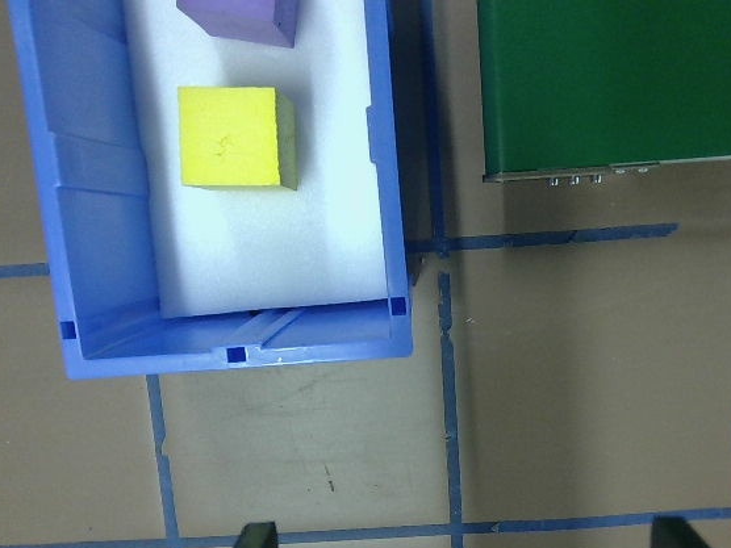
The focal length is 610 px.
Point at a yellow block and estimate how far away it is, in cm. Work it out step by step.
Pixel: (238, 130)
Endpoints: (181, 136), (295, 138)
Apparent size = √((295 - 181)² + (138 - 136)²) = 114 px
Physical size ≈ 7.3 cm
Depth = focal length × physical size / apparent size = 610 × 7.3 / 114 = 39.1 cm
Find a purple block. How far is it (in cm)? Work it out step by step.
Pixel: (253, 20)
Endpoints: (199, 23), (296, 23)
Apparent size = 296 - 199 = 97 px
Physical size ≈ 6.2 cm
Depth = focal length × physical size / apparent size = 610 × 6.2 / 97 = 39.0 cm
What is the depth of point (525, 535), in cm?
51.0
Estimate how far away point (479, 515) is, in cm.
50.9
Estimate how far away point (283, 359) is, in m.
0.349
